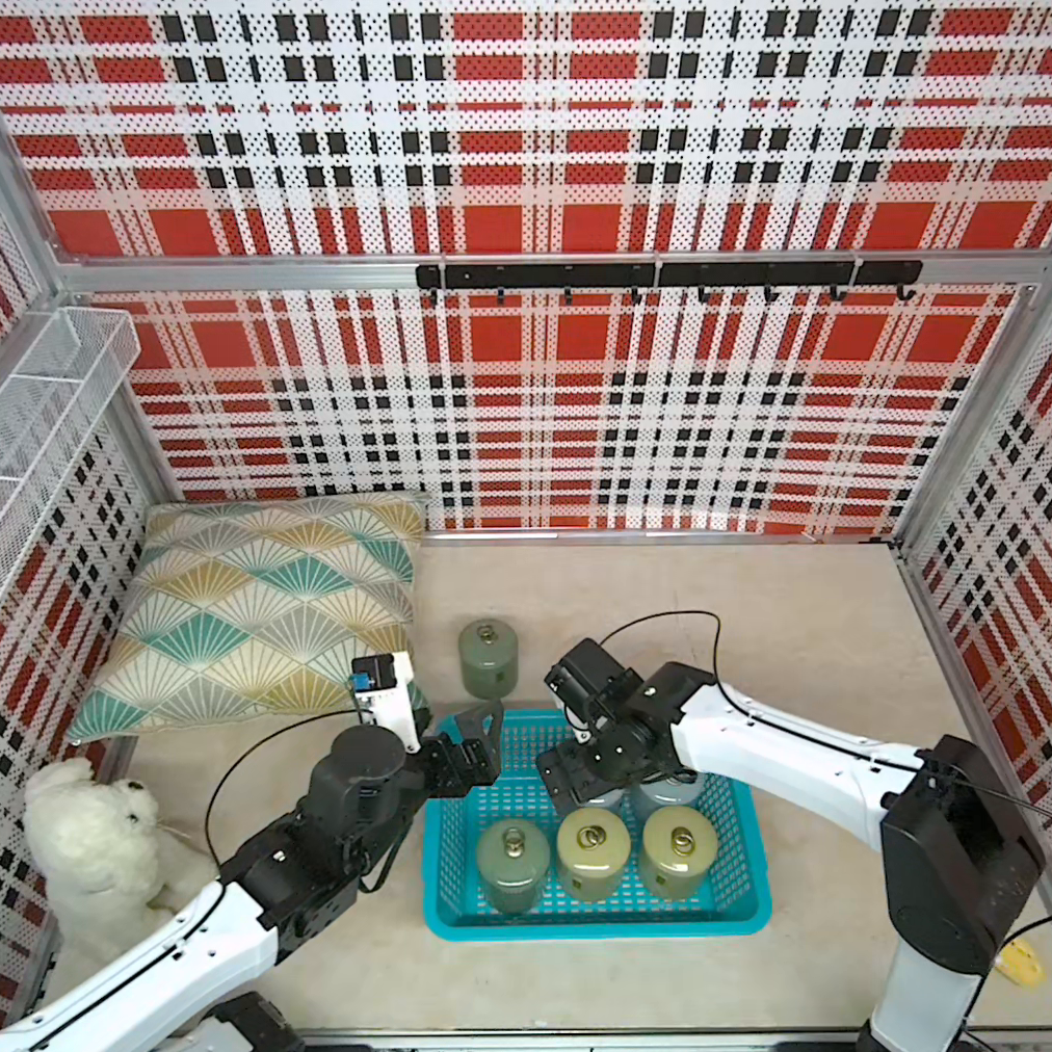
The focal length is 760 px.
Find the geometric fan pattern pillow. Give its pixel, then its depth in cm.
(242, 612), 93.4 cm
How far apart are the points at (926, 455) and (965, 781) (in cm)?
82.9
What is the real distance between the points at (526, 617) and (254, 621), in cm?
39.4
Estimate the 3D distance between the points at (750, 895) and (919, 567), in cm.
73.7
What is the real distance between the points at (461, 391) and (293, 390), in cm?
23.6
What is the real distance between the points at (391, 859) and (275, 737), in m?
0.151
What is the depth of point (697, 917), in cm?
86.6
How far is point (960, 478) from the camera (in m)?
1.141
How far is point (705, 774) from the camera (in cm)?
61.2
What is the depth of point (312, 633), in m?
0.924
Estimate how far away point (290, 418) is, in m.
1.119
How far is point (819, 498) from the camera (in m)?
1.231
